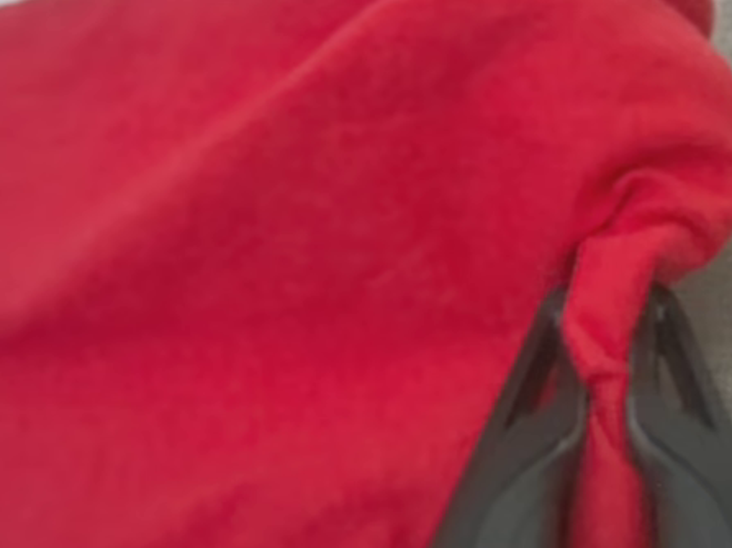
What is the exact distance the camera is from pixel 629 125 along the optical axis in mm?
99

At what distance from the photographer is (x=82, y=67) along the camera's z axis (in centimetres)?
14.5

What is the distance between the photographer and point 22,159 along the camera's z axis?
0.488ft

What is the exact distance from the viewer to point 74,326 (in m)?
0.142

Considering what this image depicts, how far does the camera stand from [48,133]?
0.483 feet
